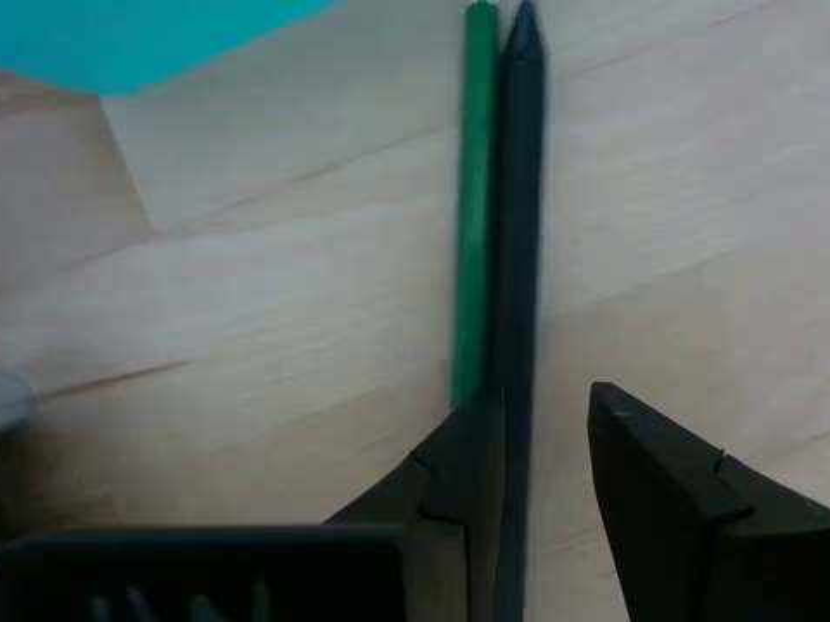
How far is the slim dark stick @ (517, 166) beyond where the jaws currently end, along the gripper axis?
0.9 inches along the approach axis.

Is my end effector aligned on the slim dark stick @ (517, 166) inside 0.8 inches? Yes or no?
No.

